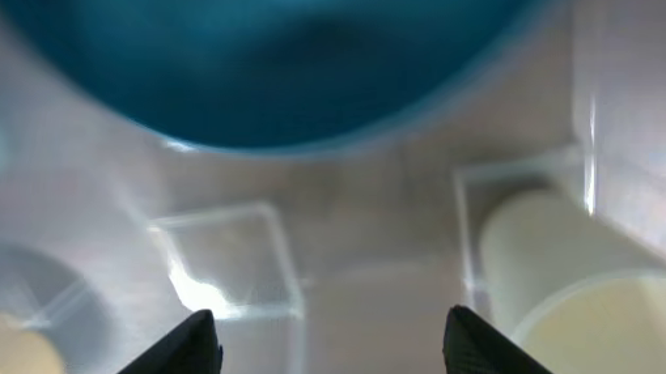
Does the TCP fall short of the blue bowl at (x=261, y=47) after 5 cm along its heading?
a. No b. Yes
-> b
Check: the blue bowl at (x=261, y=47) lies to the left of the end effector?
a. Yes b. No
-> a
